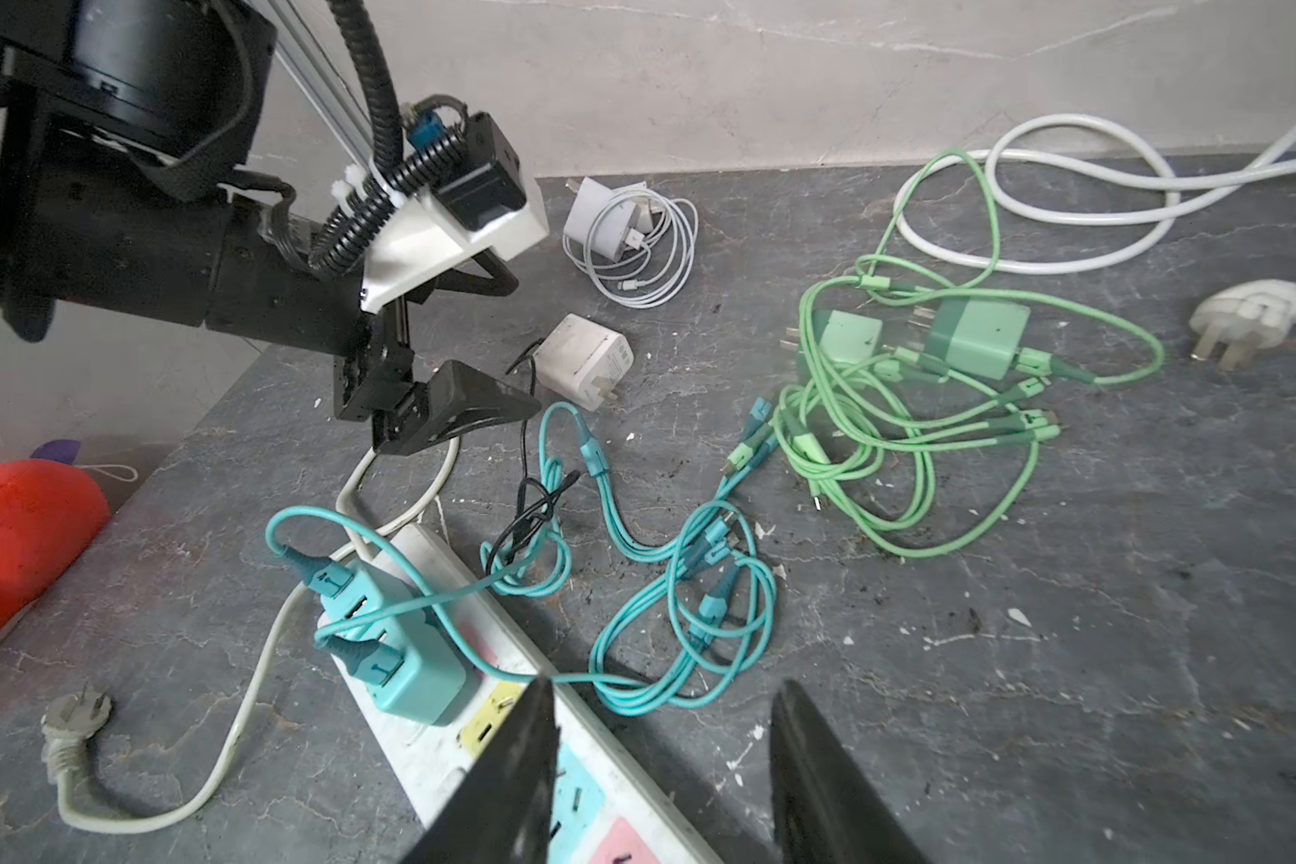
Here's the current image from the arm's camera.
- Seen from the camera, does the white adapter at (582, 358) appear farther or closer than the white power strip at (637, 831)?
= farther
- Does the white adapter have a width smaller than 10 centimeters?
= Yes.
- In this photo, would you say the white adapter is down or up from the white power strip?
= up
